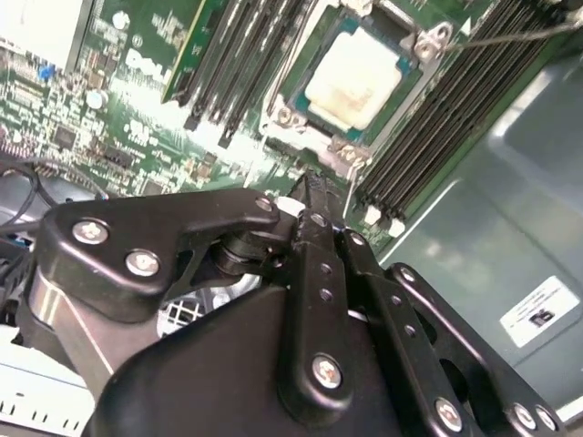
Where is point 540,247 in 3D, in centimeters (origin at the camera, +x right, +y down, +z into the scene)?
(11.4, 1.4, 16.2)

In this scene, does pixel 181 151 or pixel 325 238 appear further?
pixel 181 151

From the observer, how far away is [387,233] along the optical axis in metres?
0.262

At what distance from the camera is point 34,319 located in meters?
0.072

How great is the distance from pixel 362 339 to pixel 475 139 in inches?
7.38

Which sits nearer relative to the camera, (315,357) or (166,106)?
(315,357)

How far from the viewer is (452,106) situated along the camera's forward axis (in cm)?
21.3

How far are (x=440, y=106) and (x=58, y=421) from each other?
307mm

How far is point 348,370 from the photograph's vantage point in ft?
0.213

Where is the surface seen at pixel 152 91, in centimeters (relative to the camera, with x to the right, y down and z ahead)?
(-7.8, -7.1, 20.4)

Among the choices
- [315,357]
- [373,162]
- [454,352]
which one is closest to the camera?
[315,357]

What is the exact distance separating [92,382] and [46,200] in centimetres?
21.4

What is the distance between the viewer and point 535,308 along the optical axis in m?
0.152

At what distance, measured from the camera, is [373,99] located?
203mm

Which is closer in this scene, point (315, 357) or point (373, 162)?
point (315, 357)

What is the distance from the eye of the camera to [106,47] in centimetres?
19.1

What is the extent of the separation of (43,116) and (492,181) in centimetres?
26.2

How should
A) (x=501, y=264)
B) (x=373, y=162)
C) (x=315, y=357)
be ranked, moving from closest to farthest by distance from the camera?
(x=315, y=357)
(x=501, y=264)
(x=373, y=162)

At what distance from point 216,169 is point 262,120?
4.4 centimetres

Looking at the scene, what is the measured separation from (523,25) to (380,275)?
172 mm

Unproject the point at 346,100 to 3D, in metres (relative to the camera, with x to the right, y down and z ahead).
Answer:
(0.032, -0.065, 0.202)

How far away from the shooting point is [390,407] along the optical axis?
0.231ft

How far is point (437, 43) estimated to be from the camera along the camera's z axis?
0.636 ft
